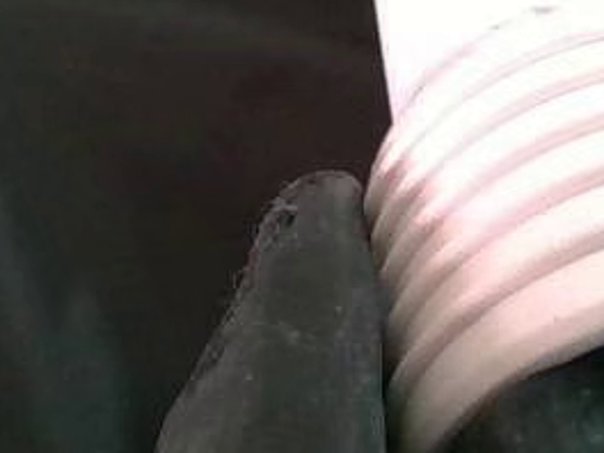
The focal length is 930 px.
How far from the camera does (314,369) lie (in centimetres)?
6.2

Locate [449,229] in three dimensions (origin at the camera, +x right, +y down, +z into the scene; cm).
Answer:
(1.1, 0.0, 7.1)

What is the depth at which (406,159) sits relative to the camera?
8.1cm

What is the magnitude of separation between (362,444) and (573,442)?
0.043 ft

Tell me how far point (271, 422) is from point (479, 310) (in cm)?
1.6

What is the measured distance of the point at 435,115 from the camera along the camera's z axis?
0.267ft

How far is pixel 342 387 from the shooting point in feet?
0.201

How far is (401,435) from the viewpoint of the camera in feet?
0.225

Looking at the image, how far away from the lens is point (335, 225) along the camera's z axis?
0.074 metres

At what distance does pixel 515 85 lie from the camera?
7.6cm

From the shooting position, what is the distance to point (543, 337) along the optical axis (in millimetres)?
61

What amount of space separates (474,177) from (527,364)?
0.016m

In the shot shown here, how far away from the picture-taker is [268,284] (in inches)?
2.74

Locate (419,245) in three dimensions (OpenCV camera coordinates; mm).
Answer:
(9, 1, 73)

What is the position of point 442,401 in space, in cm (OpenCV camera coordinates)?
(1.0, 1.2, 6.6)
